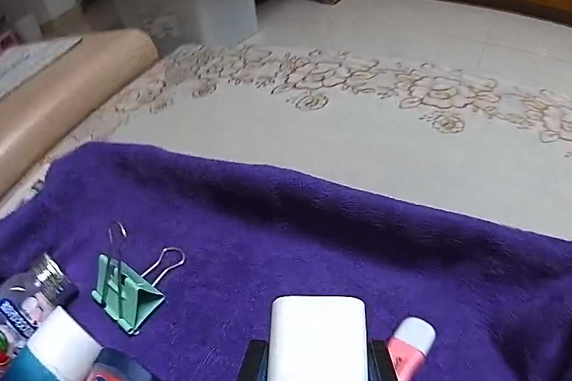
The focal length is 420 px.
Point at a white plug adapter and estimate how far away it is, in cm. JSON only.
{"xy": [318, 343], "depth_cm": 10.8}
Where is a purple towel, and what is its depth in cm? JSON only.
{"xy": [516, 306], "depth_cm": 16.5}
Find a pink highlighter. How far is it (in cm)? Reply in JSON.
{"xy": [411, 340], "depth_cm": 16.2}
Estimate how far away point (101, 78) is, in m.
0.379
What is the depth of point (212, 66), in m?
0.397
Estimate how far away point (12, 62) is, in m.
0.461
